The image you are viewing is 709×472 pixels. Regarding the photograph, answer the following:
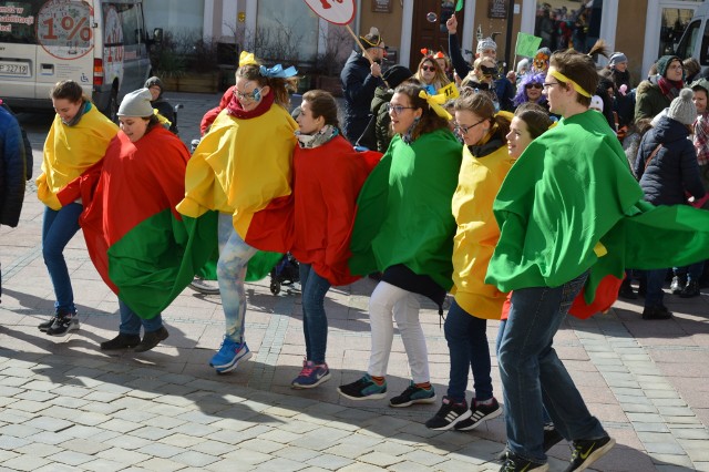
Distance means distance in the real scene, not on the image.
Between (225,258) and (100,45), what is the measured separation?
1112 cm

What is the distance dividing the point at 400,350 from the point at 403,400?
1176mm

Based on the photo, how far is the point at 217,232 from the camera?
737 centimetres

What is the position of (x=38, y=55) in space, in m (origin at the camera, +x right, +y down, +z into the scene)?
(-4.47, -2.55, 17.53)

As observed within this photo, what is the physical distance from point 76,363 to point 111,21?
11.7 m

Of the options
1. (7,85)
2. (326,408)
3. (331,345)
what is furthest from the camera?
(7,85)

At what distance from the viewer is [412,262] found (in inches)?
256

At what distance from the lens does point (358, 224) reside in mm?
6934

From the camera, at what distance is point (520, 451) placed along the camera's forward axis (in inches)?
222

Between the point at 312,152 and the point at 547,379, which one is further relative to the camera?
the point at 312,152

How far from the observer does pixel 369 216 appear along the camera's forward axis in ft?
22.6

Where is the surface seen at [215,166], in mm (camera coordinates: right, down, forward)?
(-799, -398, 7121)

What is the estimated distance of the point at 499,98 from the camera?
11711mm

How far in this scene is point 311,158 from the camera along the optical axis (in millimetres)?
6902

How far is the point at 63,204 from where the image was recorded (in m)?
7.90

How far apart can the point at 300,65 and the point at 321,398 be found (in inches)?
817

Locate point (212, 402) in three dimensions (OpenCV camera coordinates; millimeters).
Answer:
(-777, 910, 6770)

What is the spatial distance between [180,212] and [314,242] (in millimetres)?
876

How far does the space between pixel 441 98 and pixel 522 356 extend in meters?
1.89

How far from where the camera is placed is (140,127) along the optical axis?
7453mm

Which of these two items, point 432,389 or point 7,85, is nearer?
point 432,389

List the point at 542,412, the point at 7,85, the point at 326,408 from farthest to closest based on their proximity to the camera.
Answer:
the point at 7,85 → the point at 326,408 → the point at 542,412
